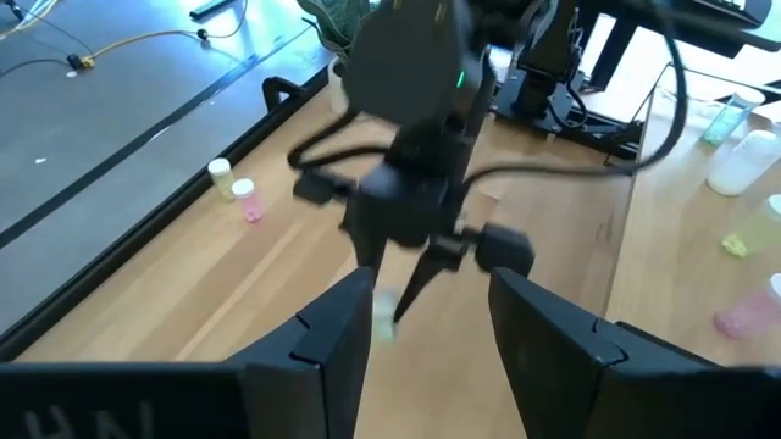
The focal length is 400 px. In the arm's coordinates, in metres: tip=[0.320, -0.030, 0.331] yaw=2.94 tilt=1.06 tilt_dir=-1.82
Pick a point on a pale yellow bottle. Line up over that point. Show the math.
Pale yellow bottle: at (754, 235)
Going straight down, the gripper lands: below the image
Error right in the image ≈ 0.318 m
Error up in the image ≈ 0.159 m
Image right, in the arm's axes = (cos(yaw), sin(yaw)) = (cos(2.94), sin(2.94)) = (-0.980, 0.200)
Image up, in the arm's axes = (-sin(yaw), cos(yaw)) = (-0.200, -0.980)
Move = error right × image right + error up × image up = 0.318 × (-0.980, 0.200) + 0.159 × (-0.200, -0.980) = (-0.343, -0.092) m
New position = tip + move = (0.320, -0.030) + (-0.343, -0.092) = (-0.023, -0.122) m
Distance to move = √((-0.343)² + (-0.092)²) = 0.355 m
Lined up before the move (within 0.02 m)? 0.355 ≥ 0.02, so no
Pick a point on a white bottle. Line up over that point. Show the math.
White bottle: at (738, 168)
Going straight down, the gripper lands: below the image
Error right in the image ≈ 0.345 m
Error up in the image ≈ 0.239 m
Image right, in the arm's axes = (cos(yaw), sin(yaw)) = (cos(2.94), sin(2.94)) = (-0.980, 0.200)
Image up, in the arm's axes = (-sin(yaw), cos(yaw)) = (-0.200, -0.980)
Move = error right × image right + error up × image up = 0.345 × (-0.980, 0.200) + 0.239 × (-0.200, -0.980) = (-0.386, -0.165) m
New position = tip + move = (0.320, -0.030) + (-0.386, -0.165) = (-0.066, -0.195) m
Distance to move = √((-0.386)² + (-0.165)²) = 0.420 m
Lined up before the move (within 0.02 m)? 0.420 ≥ 0.02, so no
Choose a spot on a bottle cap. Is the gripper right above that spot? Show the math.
Bottle cap: at (242, 188)
Going straight down, the gripper lands: below the image
Error right in the image ≈ -0.181 m
Error up in the image ≈ 0.304 m
Image right, in the arm's axes = (cos(yaw), sin(yaw)) = (cos(2.94), sin(2.94)) = (-0.980, 0.200)
Image up, in the arm's axes = (-sin(yaw), cos(yaw)) = (-0.200, -0.980)
Move = error right × image right + error up × image up = -0.181 × (-0.980, 0.200) + 0.304 × (-0.200, -0.980) = (0.117, -0.334) m
New position = tip + move = (0.320, -0.030) + (0.117, -0.334) = (0.437, -0.364) m
Distance to move = √(0.117² + (-0.334)²) = 0.354 m
Lined up (within 0.02 m)? 0.354 ≥ 0.02, so no
